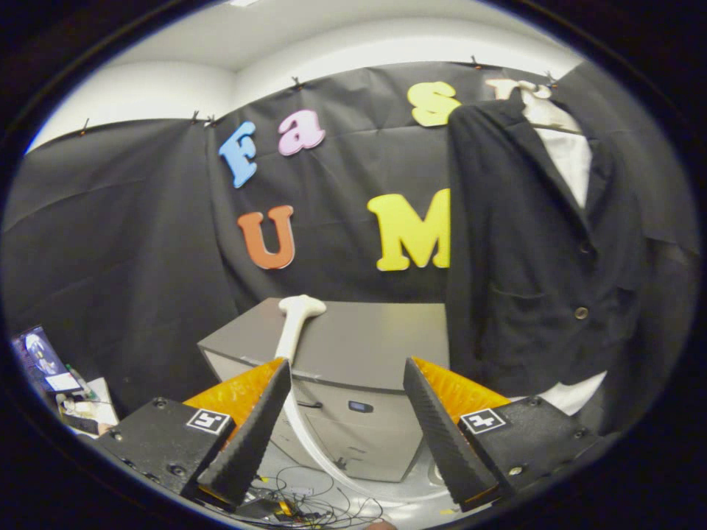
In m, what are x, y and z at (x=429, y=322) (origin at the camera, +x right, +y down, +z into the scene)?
(0.166, 0.144, 0.486)

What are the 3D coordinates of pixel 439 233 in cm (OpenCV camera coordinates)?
(29.5, -12.4, 77.6)

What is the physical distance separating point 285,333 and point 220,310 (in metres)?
0.797

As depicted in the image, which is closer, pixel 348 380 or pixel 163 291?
pixel 348 380

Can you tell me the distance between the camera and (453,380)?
10.8 centimetres

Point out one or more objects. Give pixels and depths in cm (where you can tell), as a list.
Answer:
- white garment steamer (300, 316): 48.6 cm
- grey cabinet (361, 346): 42.4 cm
- white hose (310, 442)
- dark jacket (531, 250): 29.8 cm
- white shirt (570, 161)

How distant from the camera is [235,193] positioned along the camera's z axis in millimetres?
955

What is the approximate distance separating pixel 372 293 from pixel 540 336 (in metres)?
0.682

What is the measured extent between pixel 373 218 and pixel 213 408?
82.1cm

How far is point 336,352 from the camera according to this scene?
0.404 m

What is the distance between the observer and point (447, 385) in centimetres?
10.5

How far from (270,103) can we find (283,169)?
43.1 cm

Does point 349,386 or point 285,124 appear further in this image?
point 285,124

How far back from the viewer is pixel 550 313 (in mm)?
292

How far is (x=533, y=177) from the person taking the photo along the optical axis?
26.4 cm

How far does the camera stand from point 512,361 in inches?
12.87

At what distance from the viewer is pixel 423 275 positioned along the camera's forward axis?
84.6 cm

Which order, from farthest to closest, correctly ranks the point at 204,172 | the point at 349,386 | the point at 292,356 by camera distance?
the point at 204,172 > the point at 292,356 > the point at 349,386
